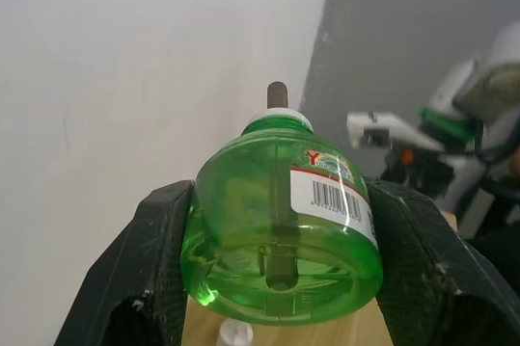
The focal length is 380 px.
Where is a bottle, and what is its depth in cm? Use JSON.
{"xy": [281, 233], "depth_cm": 6.8}
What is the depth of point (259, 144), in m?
0.083
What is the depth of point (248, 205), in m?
0.073
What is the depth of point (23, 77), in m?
0.190
